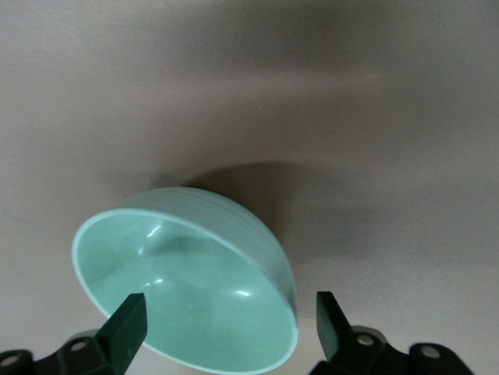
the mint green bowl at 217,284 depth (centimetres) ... 22
